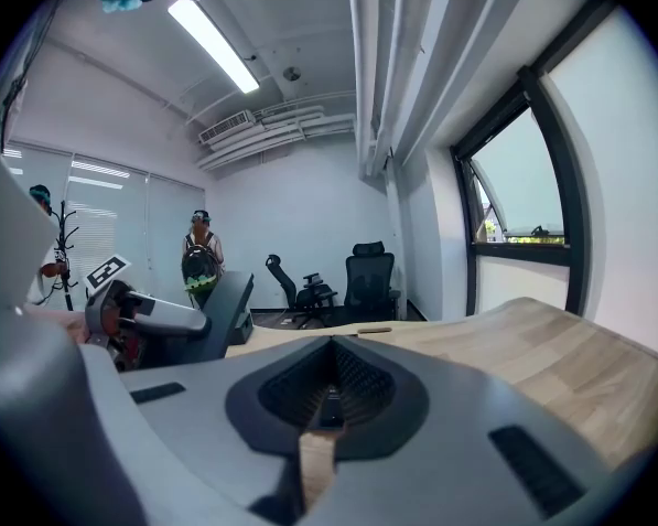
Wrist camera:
> The handset at <216, 307> closer than 0.3m to the lens? Return a boolean.
true
> In three-dimensional space, how far apart are the handset at <216, 307> and the point at <366, 211>? (Unit: m) Number only.
2.25
> Any idea how far the point at <422, 180> is from the point at <245, 149>? (Unit: m) Number only.
2.43
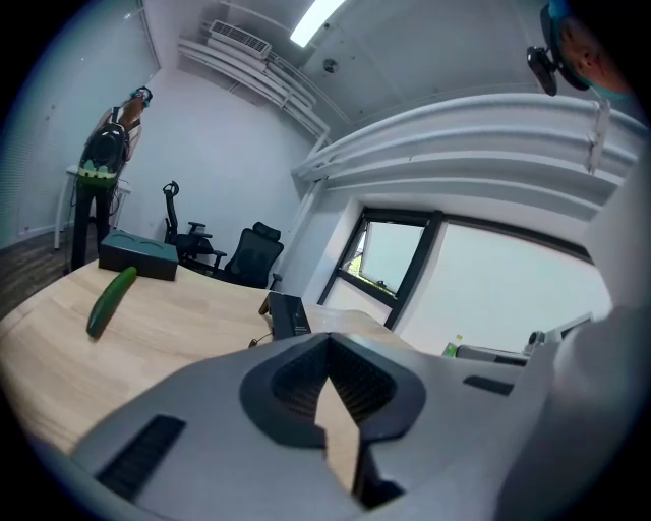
> The point at <278, 279> closer than 2m to the lens? Return a boolean.
true
> In three-dimensional space, how far apart are the point at <251, 237> and the telephone at <288, 313>? (Unit: m) Number only.
1.43
> Any idea how far the point at <289, 207> is from the point at <225, 212>? (Unit: m) Number only.
0.95
